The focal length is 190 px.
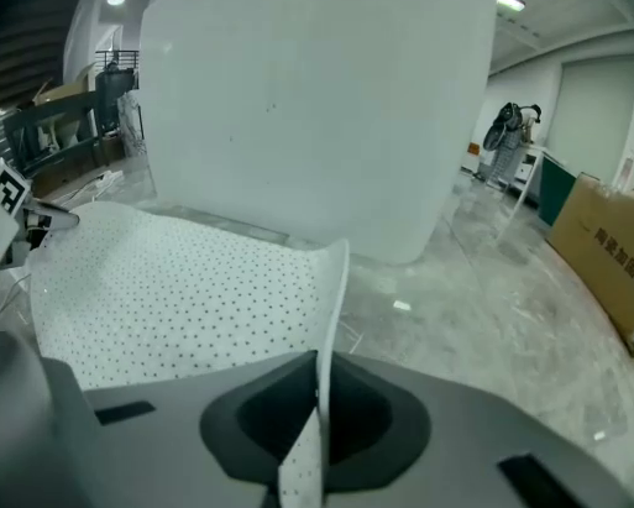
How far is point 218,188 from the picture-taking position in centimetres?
36.5

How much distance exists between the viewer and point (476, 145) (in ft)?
10.940

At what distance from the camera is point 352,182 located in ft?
0.882

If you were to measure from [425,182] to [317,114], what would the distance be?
0.603 feet

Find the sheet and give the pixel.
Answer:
(174,289)

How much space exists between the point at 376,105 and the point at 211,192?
0.363m

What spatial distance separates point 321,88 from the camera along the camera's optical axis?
0.674 ft

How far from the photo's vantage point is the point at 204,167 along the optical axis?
1.133ft

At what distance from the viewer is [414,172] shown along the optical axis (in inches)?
9.28

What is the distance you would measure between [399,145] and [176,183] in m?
0.529

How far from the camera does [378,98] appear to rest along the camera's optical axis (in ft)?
0.638

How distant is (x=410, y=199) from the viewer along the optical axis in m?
0.259

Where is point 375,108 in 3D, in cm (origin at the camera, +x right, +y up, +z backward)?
(7.4, 19.2, -20.3)

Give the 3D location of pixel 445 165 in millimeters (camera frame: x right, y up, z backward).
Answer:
(185, 131, -223)
